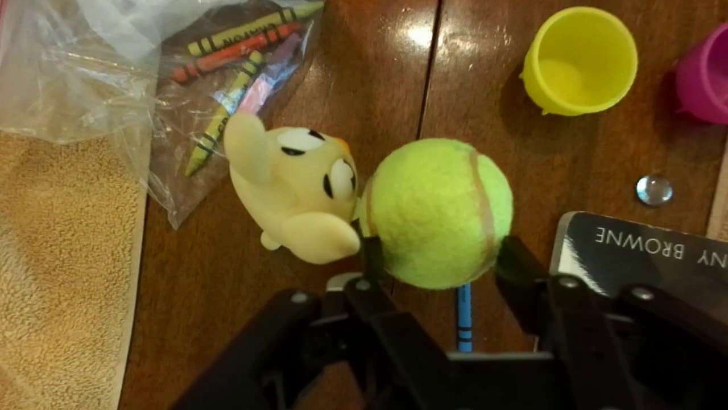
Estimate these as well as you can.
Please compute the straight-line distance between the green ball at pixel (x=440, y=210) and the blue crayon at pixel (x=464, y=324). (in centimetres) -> 12.8 cm
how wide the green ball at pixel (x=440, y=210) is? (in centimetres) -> 5.6 cm
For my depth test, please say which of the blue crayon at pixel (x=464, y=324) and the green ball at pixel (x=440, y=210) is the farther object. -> The blue crayon
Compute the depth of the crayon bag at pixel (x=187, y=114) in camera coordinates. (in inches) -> 9.7 in
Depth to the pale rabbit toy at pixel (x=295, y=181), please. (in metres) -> 0.159 m
